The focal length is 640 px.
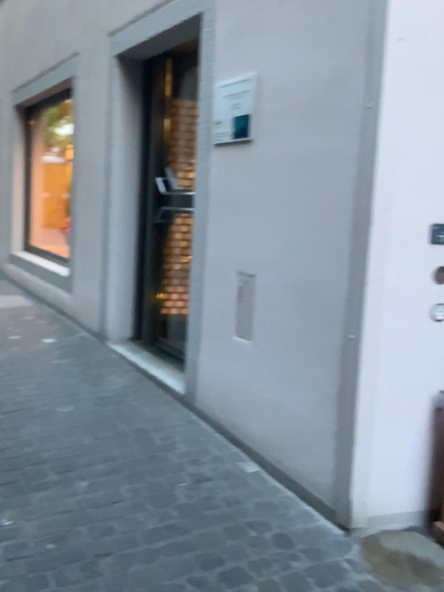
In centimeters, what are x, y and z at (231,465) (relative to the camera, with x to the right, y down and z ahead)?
(4, 75, 287)

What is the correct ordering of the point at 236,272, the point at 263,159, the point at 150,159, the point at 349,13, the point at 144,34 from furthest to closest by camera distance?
the point at 150,159
the point at 144,34
the point at 236,272
the point at 263,159
the point at 349,13

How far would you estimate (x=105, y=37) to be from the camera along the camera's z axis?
4.64 meters

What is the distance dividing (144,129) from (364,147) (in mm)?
2591

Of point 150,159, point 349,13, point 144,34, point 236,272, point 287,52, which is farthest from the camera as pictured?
point 150,159

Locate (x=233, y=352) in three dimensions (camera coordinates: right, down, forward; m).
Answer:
(0.06, 0.27, 3.15)

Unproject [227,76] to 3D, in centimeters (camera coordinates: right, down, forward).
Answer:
(3, -110, 312)

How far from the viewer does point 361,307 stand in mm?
2285

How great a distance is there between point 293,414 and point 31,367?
2054 mm

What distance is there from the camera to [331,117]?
2.43 m

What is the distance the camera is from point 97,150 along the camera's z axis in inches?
191

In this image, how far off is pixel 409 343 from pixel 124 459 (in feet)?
4.45

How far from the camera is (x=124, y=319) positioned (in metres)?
4.78

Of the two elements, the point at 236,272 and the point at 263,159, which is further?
the point at 236,272

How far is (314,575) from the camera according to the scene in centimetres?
215

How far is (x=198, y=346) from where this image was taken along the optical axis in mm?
3421

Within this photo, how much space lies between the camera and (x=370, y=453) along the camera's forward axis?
2360 millimetres

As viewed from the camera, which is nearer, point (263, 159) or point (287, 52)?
point (287, 52)

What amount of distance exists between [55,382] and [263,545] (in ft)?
6.40

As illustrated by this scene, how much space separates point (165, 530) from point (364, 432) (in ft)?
2.62

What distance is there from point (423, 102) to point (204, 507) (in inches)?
67.6

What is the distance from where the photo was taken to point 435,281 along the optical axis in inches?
92.0

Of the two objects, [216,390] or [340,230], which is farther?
[216,390]
